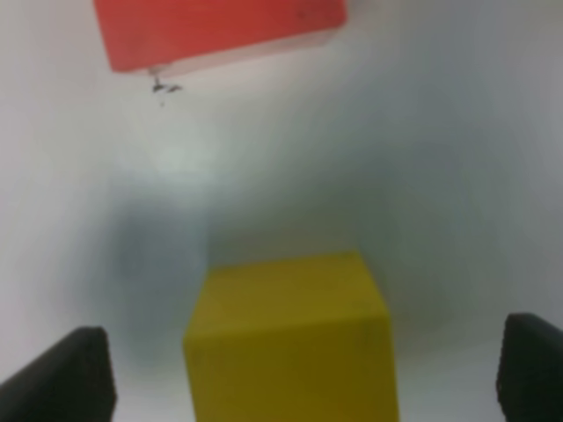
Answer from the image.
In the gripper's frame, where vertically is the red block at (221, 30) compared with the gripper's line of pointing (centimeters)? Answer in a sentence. Jog 6.7 centimeters up.
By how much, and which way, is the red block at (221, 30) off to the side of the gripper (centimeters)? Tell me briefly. Maybe 1.3 centimeters left.
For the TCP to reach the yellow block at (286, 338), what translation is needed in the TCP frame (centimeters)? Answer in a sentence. It's 0.2 centimeters left, 1.2 centimeters up and 1.4 centimeters back.
